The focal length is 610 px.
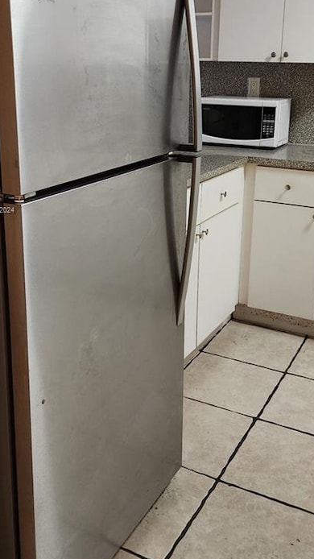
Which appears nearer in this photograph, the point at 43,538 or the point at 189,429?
the point at 43,538

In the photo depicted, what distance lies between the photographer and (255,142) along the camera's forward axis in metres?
3.10

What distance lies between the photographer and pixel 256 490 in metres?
2.13

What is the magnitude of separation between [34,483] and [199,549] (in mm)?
760

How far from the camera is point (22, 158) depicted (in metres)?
1.10

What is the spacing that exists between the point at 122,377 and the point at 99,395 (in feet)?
0.37

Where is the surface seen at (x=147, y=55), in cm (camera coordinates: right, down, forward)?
(-2, -54, 143)

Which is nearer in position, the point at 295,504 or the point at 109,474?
the point at 109,474

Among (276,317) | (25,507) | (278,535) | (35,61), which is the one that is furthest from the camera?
(276,317)

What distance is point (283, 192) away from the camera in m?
2.96

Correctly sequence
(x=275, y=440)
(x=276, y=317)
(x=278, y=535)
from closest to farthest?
1. (x=278, y=535)
2. (x=275, y=440)
3. (x=276, y=317)

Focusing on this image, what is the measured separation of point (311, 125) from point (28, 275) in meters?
2.54

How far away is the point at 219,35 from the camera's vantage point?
3104mm

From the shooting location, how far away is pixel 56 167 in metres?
1.20

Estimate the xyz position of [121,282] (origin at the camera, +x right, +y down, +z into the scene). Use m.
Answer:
(-0.09, 0.01, 1.52)

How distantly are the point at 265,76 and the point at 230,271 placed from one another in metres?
1.16

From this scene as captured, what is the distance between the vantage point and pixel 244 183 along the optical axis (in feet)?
9.92

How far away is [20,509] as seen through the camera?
1.38 m

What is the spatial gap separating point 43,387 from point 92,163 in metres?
0.48

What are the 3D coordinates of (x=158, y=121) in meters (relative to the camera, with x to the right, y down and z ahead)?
(0.00, -0.41, 1.54)

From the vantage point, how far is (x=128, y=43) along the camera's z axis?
1345 millimetres

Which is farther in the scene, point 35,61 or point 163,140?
point 163,140

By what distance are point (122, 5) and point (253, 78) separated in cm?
225
